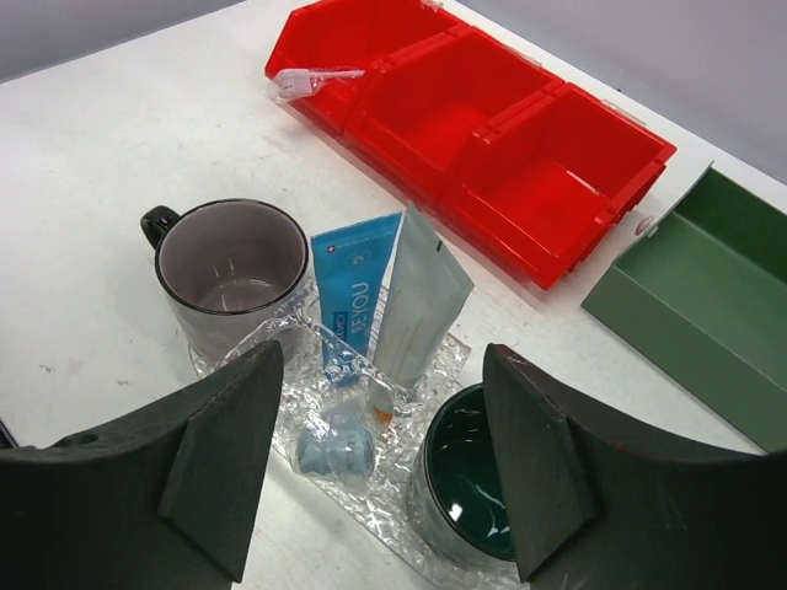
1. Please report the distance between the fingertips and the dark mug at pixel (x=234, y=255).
roughly 22.9 cm
